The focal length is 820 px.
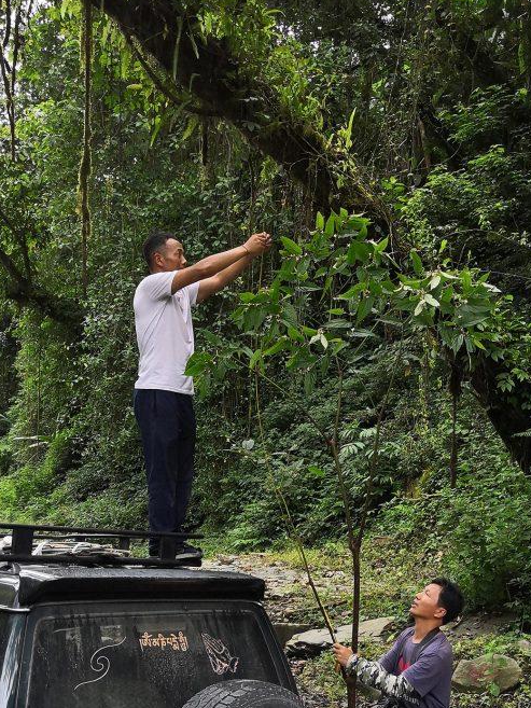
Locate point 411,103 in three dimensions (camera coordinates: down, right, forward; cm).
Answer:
(-309, 183, 1035)

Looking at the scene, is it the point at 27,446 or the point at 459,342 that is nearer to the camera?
the point at 459,342

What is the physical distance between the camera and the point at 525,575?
6867 mm

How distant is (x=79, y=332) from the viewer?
780 inches

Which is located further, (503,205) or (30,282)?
(30,282)

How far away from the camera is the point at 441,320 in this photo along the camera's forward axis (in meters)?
3.81

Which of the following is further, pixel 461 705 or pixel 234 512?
pixel 234 512

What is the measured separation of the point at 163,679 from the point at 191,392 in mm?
2572

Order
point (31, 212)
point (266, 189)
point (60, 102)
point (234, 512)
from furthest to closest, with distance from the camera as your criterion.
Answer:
point (31, 212)
point (60, 102)
point (234, 512)
point (266, 189)

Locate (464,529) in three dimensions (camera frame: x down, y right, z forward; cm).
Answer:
(159, 181, 723)

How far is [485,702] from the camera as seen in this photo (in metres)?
5.70

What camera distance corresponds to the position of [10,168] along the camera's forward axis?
61.4 ft

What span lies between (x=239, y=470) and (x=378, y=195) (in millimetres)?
6969

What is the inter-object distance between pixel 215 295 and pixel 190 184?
2027 millimetres

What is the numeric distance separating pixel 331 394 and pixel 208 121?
5.78 meters

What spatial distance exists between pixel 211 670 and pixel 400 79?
10711 millimetres

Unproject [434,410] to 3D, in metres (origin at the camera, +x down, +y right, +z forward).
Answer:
(0.72, 2.17, 10.37)

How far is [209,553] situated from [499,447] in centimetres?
451

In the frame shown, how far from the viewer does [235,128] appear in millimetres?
6932

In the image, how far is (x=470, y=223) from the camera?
10469mm

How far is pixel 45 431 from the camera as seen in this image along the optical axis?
20817mm

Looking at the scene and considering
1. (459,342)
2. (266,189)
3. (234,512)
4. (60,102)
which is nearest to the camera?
(459,342)

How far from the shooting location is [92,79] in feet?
22.7
